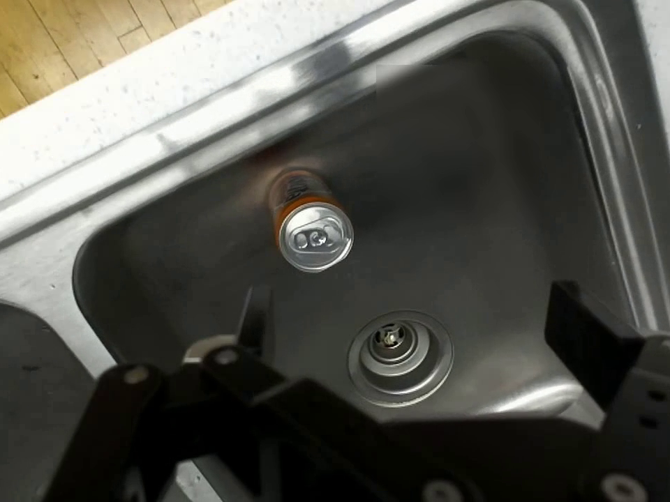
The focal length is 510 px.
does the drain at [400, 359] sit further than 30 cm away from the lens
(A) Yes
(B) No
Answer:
A
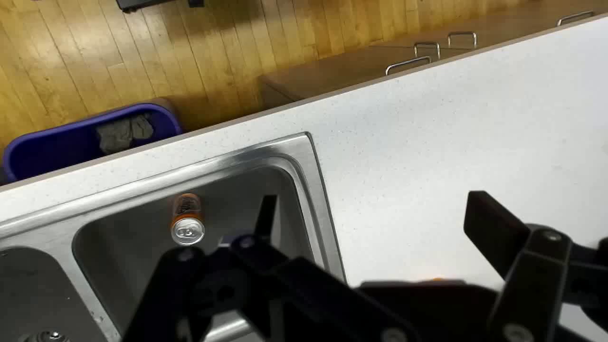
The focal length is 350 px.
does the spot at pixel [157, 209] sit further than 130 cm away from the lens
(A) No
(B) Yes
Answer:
A
